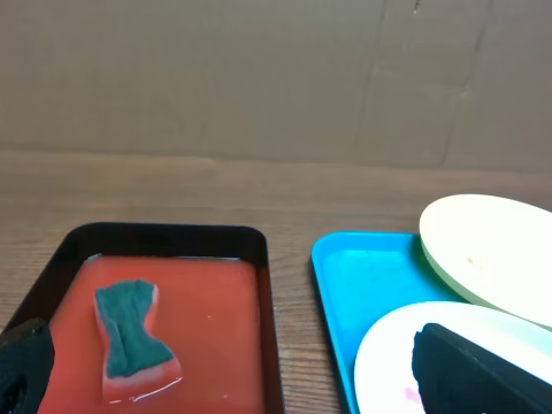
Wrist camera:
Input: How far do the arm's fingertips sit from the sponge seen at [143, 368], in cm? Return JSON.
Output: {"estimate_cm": 17.2}
